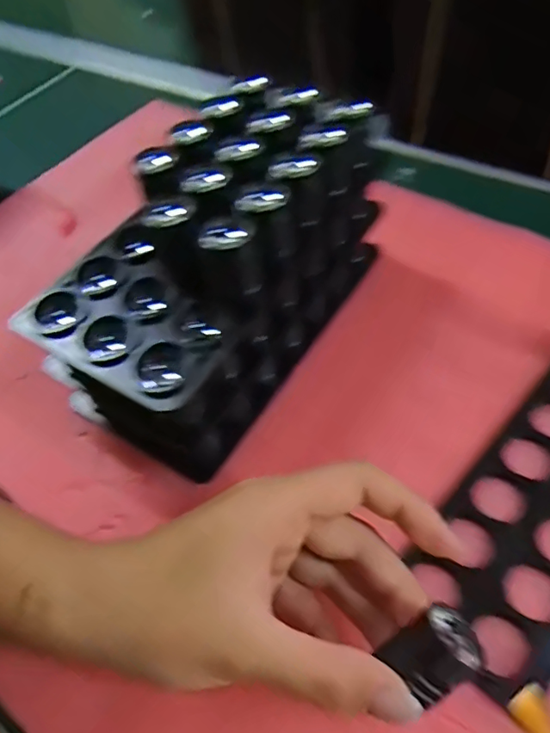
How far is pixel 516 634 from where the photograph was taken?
0.210 meters

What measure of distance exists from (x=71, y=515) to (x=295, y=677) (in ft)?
0.516

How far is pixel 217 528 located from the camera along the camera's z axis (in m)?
0.180

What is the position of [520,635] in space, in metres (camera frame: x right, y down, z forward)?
(0.099, 0.109, 0.210)

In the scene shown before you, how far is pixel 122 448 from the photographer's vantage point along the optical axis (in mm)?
286

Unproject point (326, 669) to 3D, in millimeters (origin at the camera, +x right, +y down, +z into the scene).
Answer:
(16, 94, 161)

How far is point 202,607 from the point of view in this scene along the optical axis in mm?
168

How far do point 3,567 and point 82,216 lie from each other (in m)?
0.323

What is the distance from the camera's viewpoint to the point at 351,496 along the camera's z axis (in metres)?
0.189

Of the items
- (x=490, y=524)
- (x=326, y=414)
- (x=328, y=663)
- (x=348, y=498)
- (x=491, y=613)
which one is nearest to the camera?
(x=328, y=663)

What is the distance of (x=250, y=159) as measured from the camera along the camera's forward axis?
0.825 ft

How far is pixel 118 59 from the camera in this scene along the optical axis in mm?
1002

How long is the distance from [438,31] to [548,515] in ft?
1.069

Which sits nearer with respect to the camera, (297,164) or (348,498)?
(348,498)

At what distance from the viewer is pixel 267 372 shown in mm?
284

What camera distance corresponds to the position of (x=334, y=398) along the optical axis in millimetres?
270

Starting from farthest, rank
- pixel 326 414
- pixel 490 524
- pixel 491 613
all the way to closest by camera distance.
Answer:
pixel 326 414 > pixel 490 524 > pixel 491 613

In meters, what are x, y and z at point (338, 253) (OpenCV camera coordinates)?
(0.036, -0.064, 0.296)

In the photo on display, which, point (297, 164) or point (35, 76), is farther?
point (35, 76)

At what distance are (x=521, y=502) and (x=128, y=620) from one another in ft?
0.584

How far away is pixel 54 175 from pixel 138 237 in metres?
0.230

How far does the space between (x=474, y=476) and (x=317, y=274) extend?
129mm

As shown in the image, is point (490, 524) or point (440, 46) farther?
point (440, 46)
